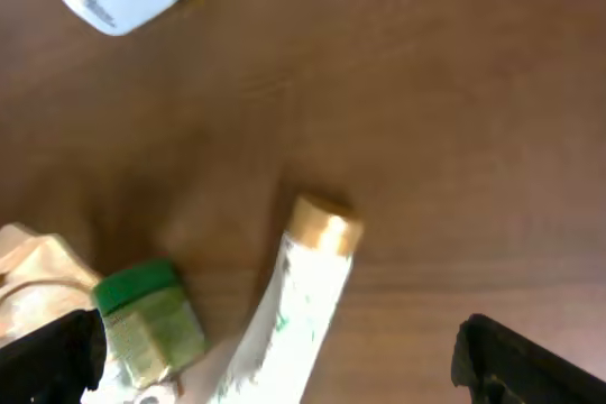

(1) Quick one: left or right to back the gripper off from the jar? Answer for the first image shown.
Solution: Right
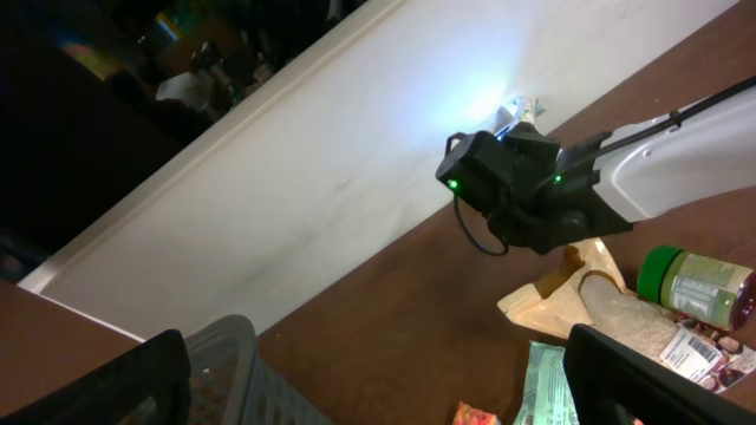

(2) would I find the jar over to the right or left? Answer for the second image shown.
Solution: Right
